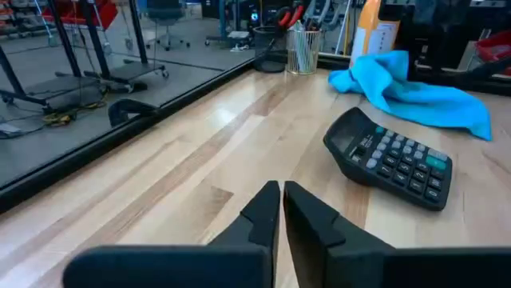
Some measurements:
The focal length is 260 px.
lateral correction for the turquoise microfiber cloth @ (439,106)	right
TCP to the turquoise microfiber cloth along tool axis (centimetres)	32
